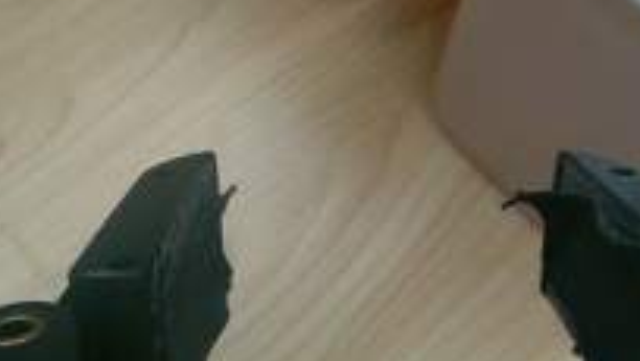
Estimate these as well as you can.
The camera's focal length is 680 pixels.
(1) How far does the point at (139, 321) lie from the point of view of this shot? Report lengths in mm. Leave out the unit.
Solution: 78
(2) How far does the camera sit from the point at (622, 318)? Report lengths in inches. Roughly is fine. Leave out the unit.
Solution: 3
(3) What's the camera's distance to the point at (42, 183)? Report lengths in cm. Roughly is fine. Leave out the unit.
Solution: 29
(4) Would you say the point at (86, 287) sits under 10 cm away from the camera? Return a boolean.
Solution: true
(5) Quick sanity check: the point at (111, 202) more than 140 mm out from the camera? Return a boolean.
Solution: true
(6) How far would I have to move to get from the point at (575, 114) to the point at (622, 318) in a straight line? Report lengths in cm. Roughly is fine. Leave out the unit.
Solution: 16
